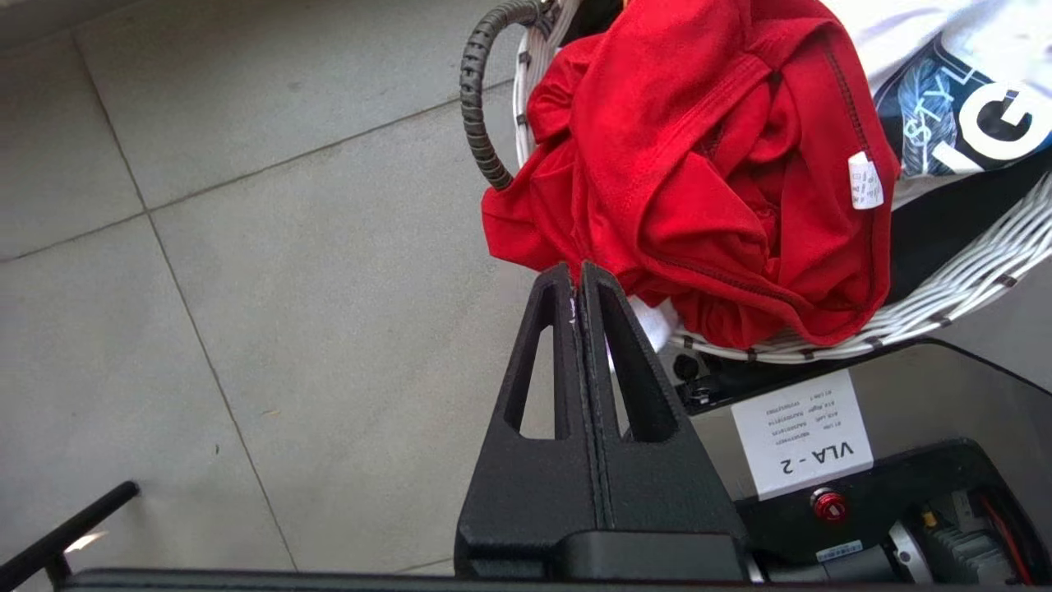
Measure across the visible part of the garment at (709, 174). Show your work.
Physical span: about 20.3 cm
Edge pixels: (517, 174), (897, 174)
Span in the image = 897 - 517 = 380 px
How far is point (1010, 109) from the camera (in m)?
0.310
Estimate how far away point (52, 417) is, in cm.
74.1
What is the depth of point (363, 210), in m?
0.688
